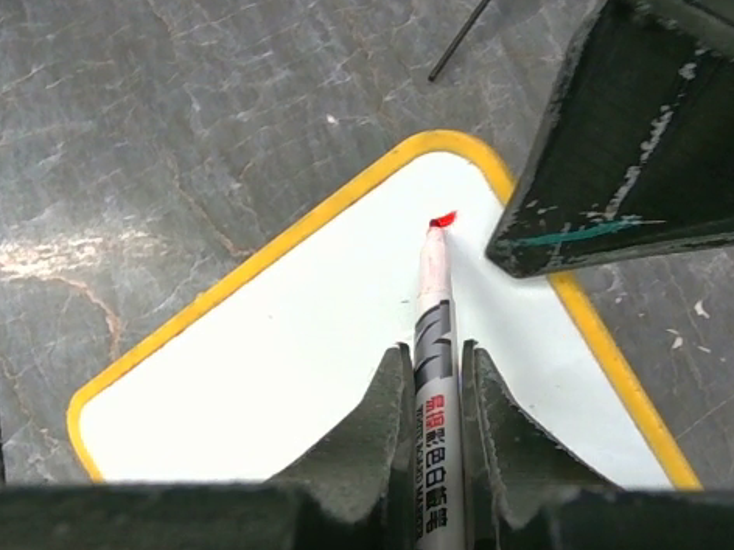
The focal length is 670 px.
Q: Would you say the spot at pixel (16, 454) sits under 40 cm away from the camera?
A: yes
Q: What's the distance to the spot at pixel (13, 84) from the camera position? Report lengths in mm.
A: 328 mm
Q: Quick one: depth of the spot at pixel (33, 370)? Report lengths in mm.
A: 308 mm
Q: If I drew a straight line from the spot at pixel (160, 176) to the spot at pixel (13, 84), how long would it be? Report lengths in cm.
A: 7.6 cm
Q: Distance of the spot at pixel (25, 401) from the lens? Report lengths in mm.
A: 305 mm
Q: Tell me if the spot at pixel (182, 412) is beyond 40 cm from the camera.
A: no
